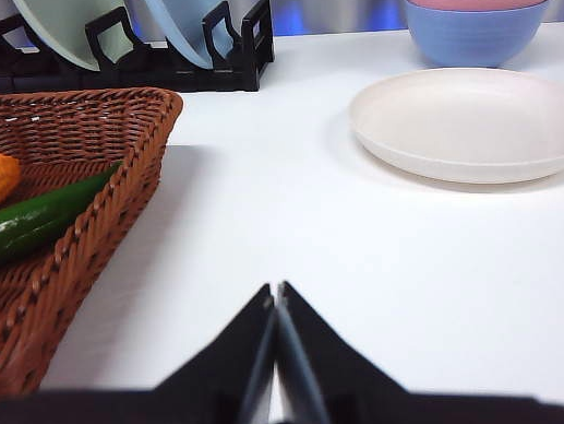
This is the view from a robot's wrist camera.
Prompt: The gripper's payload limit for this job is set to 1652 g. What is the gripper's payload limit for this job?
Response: The payload limit is 1652 g.

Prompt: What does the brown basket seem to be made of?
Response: It seems to be made of woven wicker.

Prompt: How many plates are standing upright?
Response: Two plates are standing upright.

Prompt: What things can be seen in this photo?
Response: There is a basket holding a green vegetable and something orange, a dish rack with plates, a pale plate lying flat, and stacked bowls on a white table.

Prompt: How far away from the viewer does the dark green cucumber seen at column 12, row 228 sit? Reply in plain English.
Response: Depth: 11.5 inches.

